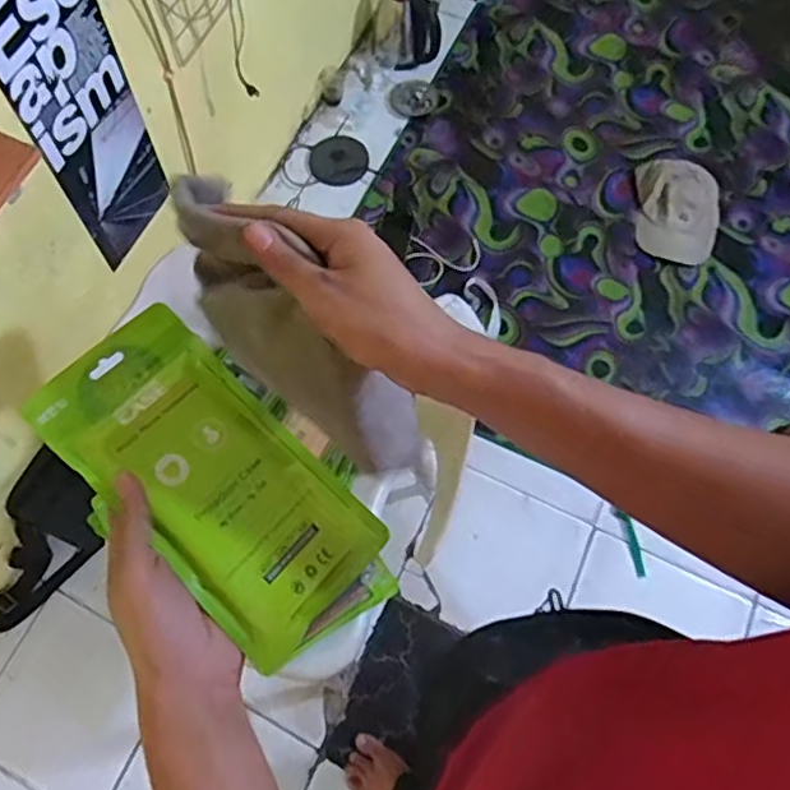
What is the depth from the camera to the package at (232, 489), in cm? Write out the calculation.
Edges: (77, 357), (342, 625)
True size across the view: about 22.7 cm
Apparent size = sqrt((342 - 77)^2 + (625 - 357)^2) = 377 px
Focal length: about 730 px
Depth = focal length * true size / apparent size = 730 * 22.7 / 377 = 44.0 cm
